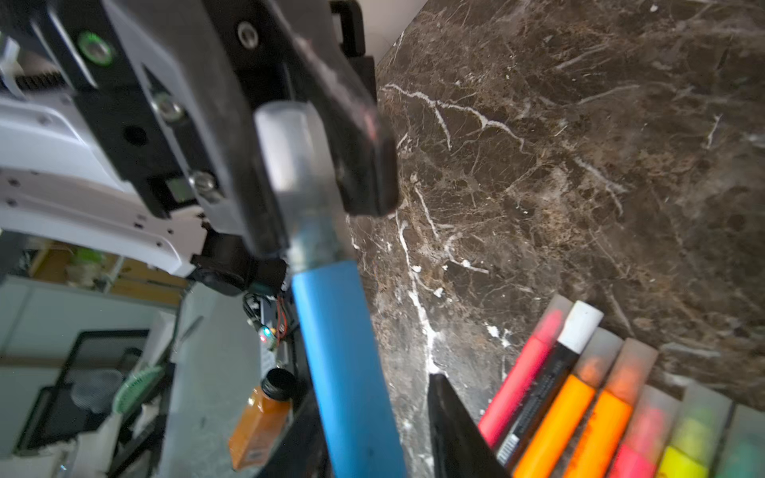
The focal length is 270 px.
the cap at <593, 364> offset from gripper (L/R) = Right by 14.0 cm
the red pen at <498, 415> offset from fingertips = Right by 8.7 cm; down by 11.3 cm; forward by 6.2 cm
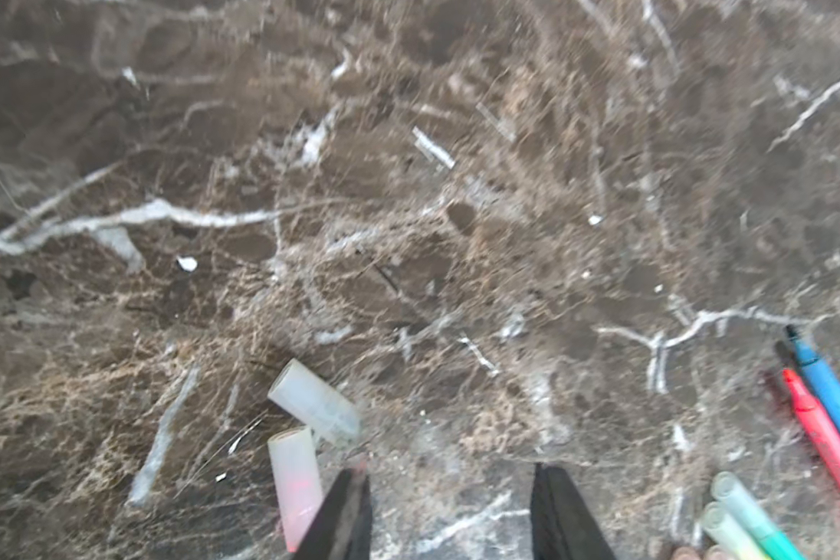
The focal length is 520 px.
the blue pen at <818, 374> offset from gripper (L/R) = Right by 24.1 cm
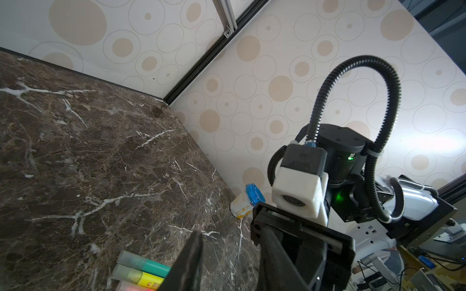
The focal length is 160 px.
the small translucent whitish plastic cap at <123, 273> offset from gripper (L/R) = Left by 14.3 cm
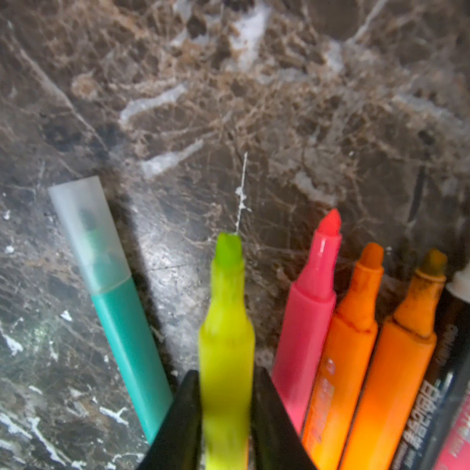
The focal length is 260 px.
the marble at <413, 114> offset from gripper (L/R) = Right by 5.4 cm
